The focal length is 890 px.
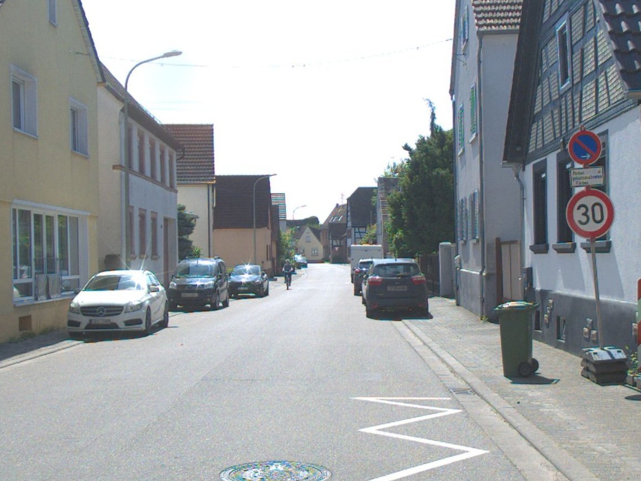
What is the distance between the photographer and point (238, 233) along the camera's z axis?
78643mm

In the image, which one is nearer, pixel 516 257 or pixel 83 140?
pixel 516 257

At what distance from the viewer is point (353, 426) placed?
8378 mm

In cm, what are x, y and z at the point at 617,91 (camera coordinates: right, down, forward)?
(385, -185, 1150)

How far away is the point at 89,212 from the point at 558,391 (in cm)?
1768

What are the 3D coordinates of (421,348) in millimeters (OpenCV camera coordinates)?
(1844, 1878, 16184)

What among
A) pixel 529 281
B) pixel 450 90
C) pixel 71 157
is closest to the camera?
pixel 529 281

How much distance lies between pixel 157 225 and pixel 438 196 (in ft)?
38.9

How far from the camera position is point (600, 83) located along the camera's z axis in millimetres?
12307

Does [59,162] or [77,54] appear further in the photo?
[77,54]

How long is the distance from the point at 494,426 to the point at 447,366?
16.4 feet

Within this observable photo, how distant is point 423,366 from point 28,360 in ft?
23.4

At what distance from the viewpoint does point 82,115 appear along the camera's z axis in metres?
25.1

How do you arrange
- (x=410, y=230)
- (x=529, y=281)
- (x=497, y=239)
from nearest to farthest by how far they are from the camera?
(x=529, y=281)
(x=497, y=239)
(x=410, y=230)

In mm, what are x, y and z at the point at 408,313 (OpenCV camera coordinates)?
(2665, 2094, 26723)

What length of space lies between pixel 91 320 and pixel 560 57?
1129cm

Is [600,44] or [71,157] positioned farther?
[71,157]

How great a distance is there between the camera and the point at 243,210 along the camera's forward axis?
7961cm

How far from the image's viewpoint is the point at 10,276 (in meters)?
19.4

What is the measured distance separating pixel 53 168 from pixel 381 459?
1732cm

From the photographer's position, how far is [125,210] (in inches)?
1157

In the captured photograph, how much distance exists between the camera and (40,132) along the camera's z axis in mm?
21405

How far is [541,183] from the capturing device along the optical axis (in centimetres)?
1641
